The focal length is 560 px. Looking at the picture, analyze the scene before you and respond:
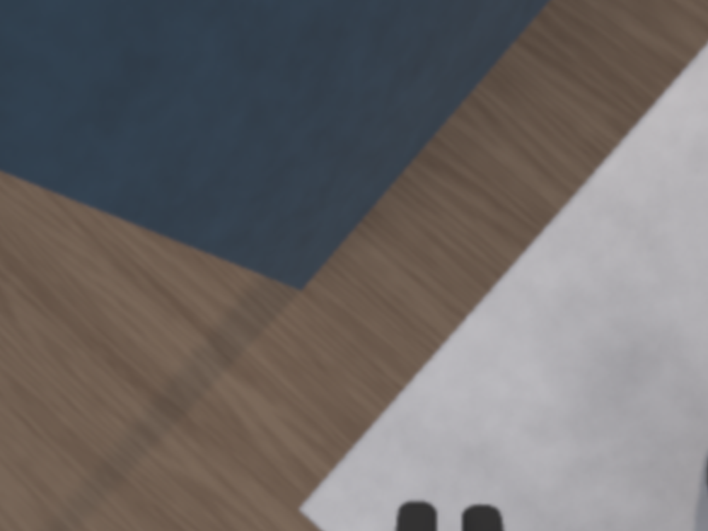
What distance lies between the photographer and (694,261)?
0.257 m

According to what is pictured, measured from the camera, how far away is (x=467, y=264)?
1.156m

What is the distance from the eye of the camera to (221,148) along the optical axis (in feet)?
2.222

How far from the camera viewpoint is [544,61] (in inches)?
47.05

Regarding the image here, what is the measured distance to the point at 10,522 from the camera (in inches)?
50.18
